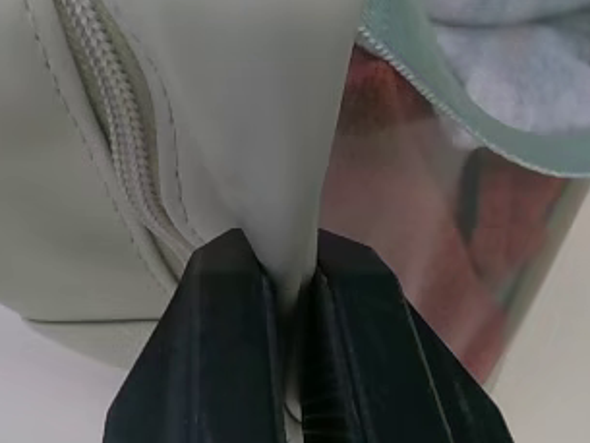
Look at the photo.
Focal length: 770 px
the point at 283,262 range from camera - 3 in
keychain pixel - No keychain visible
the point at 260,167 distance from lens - 3 in
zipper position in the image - 93,53
